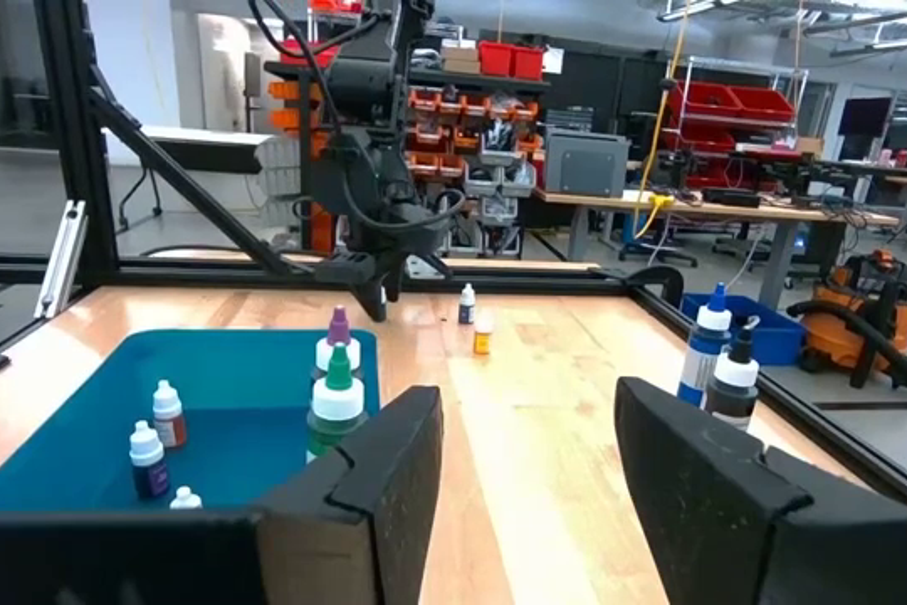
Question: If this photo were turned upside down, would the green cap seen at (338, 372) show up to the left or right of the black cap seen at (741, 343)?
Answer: Right.

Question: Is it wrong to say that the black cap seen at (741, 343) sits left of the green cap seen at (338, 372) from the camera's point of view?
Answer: Yes.

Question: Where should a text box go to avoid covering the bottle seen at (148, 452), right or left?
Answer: Right.

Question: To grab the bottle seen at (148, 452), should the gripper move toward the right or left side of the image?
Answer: Left.

